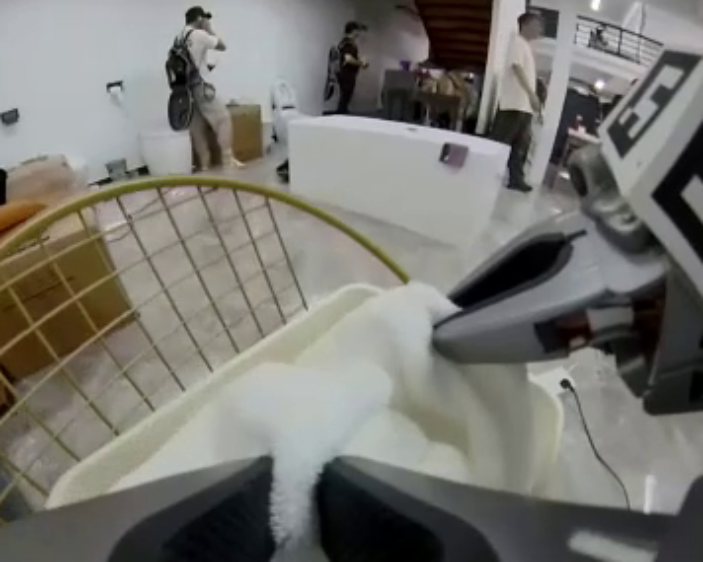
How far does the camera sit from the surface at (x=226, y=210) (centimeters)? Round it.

204cm

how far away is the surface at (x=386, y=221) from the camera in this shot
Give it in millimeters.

2021mm

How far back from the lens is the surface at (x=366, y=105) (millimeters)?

5149mm

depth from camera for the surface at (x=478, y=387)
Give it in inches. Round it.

7in

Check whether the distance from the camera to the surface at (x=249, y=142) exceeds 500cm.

no

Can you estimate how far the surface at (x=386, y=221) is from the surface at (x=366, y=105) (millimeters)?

4212mm

